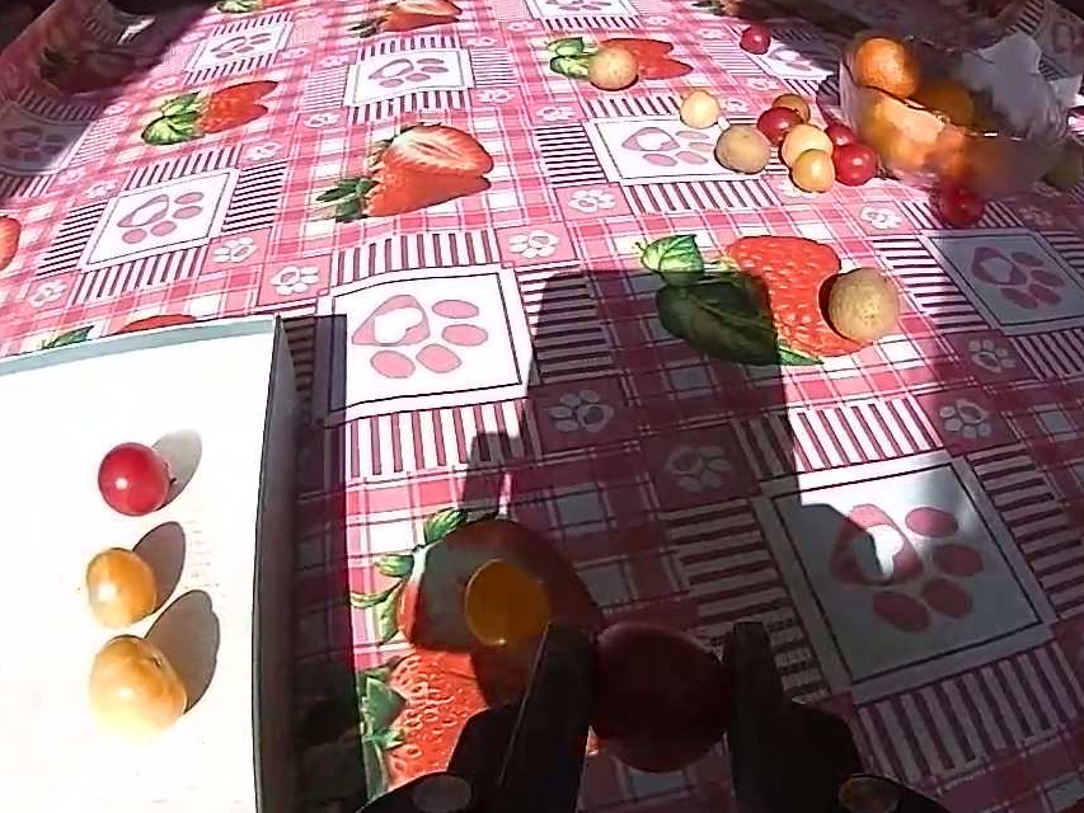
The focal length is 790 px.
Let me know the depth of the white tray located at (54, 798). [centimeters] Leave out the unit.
13.8

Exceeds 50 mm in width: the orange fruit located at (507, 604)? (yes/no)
no

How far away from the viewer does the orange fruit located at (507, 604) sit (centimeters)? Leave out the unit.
18.0

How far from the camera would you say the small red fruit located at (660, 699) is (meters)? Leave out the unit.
0.109

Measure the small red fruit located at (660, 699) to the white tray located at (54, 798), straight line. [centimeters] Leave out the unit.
16.1

